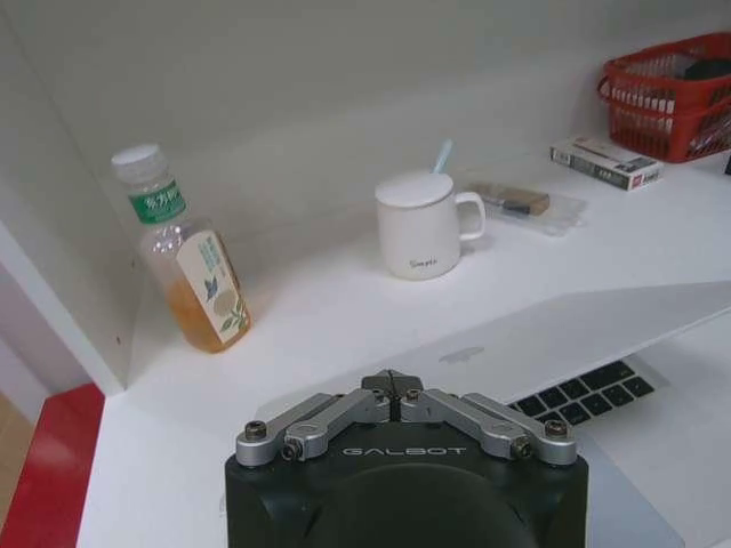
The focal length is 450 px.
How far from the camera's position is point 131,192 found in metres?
0.347

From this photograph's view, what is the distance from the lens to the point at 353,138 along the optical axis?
58.2cm

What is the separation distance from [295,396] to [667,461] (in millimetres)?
262

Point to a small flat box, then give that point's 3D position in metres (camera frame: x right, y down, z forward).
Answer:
[605,161], at (0.308, -0.156, 0.579)

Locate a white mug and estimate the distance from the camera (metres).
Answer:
(420, 223), 0.439 metres

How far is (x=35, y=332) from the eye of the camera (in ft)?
1.904

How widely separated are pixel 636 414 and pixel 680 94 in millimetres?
432

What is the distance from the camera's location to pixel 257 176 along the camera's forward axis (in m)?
0.568

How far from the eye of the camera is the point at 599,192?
56.1 cm

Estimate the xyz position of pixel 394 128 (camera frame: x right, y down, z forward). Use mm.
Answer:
(37, -202, 593)

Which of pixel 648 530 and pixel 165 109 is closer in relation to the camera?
pixel 648 530

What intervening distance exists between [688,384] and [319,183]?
0.453 meters

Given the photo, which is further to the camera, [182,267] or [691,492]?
[182,267]

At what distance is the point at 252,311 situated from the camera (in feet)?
1.553

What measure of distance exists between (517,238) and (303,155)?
0.281 meters

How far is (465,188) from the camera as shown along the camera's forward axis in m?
0.605

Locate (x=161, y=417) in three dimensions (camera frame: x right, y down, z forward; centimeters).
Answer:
(-17.1, 11.3, 37.5)

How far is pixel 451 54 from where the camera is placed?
563mm
